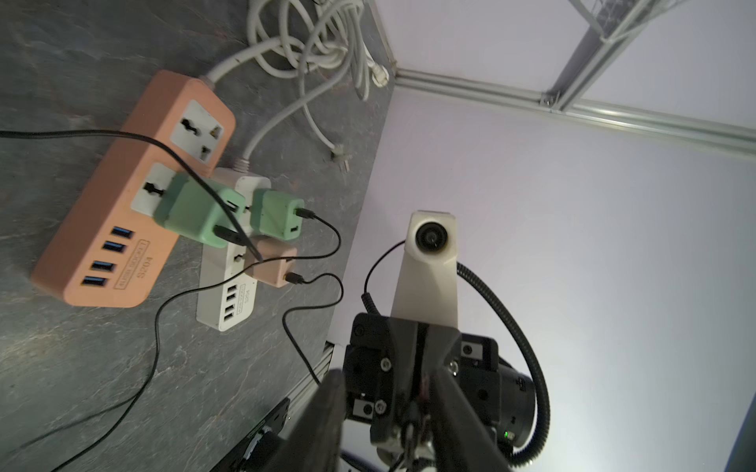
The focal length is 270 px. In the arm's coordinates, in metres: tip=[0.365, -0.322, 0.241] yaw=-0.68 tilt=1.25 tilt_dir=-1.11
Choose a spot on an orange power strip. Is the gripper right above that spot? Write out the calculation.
Orange power strip: pixel (100, 262)
Spot straight below the gripper: (1, 219)
Error right in the image ≈ 0.007 m
Error up in the image ≈ -0.036 m
Image right, in the arm's axes = (cos(yaw), sin(yaw)) = (cos(-0.68), sin(-0.68)) = (0.778, -0.629)
Image up, in the arm's axes = (-sin(yaw), cos(yaw)) = (0.629, 0.778)
Move = error right * image right + error up * image up = 0.007 * (0.778, -0.629) + (-0.036) * (0.629, 0.778) = (-0.017, -0.032) m
Target = tip + move = (0.365, -0.322) + (-0.017, -0.032) = (0.348, -0.354) m
Distance to move = sqrt((-0.017)^2 + (-0.032)^2) = 0.036 m
Lined up (within 0.02 m)? 0.036 >= 0.02, so no
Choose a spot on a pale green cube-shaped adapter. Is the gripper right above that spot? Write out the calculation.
Pale green cube-shaped adapter: pixel (274, 218)
Spot straight below the gripper: (1, 219)
Error right in the image ≈ 0.113 m
Error up in the image ≈ -0.090 m
Image right, in the arm's axes = (cos(yaw), sin(yaw)) = (cos(-0.68), sin(-0.68)) = (0.778, -0.629)
Image up, in the arm's axes = (-sin(yaw), cos(yaw)) = (0.629, 0.778)
Move = error right * image right + error up * image up = 0.113 * (0.778, -0.629) + (-0.090) * (0.629, 0.778) = (0.031, -0.141) m
Target = tip + move = (0.365, -0.322) + (0.031, -0.141) = (0.396, -0.463) m
Distance to move = sqrt(0.031^2 + (-0.141)^2) = 0.144 m
Lined up (within 0.02 m)? 0.144 >= 0.02, so no
